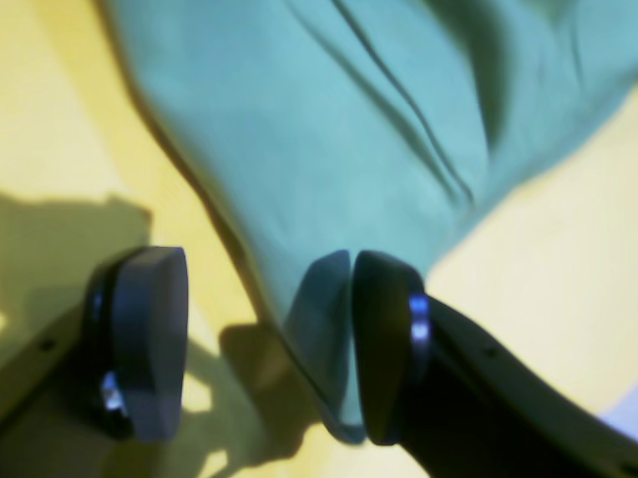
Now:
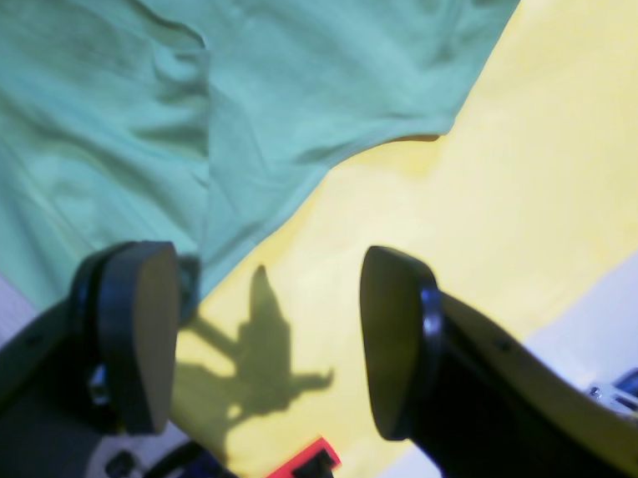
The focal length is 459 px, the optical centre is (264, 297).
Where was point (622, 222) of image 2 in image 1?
out of view
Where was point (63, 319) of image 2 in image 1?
on the gripper
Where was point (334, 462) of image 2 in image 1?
out of view
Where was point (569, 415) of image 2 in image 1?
on the gripper
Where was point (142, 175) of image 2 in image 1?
hidden
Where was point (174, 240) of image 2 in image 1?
hidden
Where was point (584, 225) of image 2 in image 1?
out of view
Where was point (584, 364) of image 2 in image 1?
hidden
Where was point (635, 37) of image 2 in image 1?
out of view
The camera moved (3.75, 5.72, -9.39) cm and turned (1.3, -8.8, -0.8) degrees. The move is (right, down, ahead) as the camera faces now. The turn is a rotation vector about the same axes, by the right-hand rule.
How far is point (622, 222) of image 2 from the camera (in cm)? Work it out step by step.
Match in image 1: out of view, so can't triangulate
Estimated depth: about 32.4 cm
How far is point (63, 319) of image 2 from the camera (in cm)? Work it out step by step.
Match in image 1: it moves with the camera, so can't triangulate
Estimated depth: about 8.4 cm
